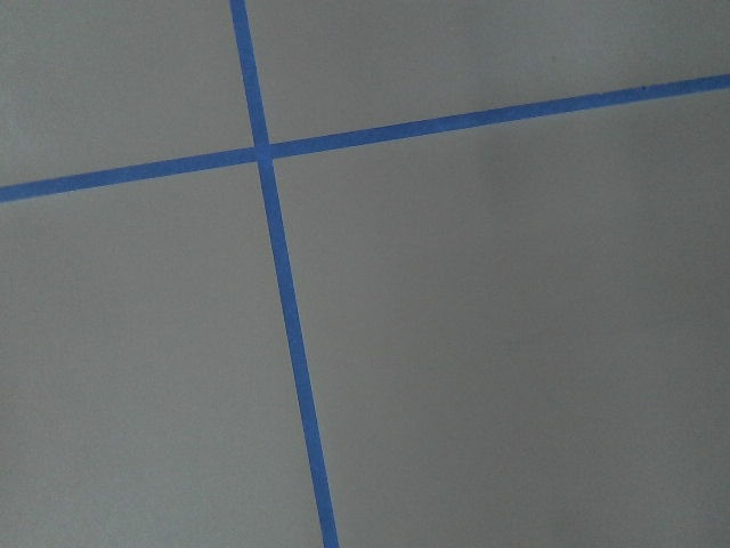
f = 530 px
From where this photo was taken, how far away is point x=127, y=331, in centimetres? Round it. Spell it out.
Thirty-five centimetres.

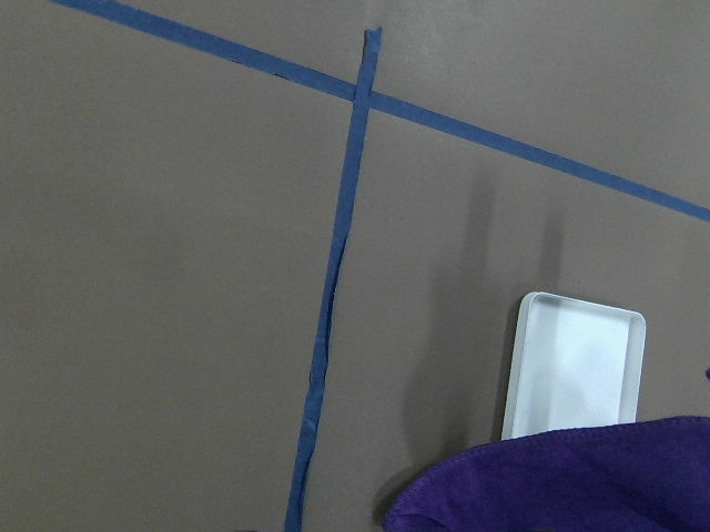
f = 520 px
From where this photo was taken, how far away is point x=272, y=324, in centimetres? Round it. Spell it out.
Twenty-seven centimetres.

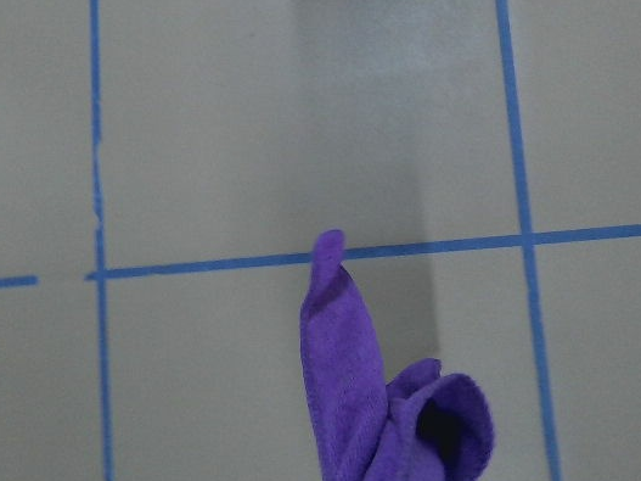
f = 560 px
From where this photo was taken, how far away is point x=124, y=313, in centimetres? Round it. Spell it out.
Fifty-four centimetres.

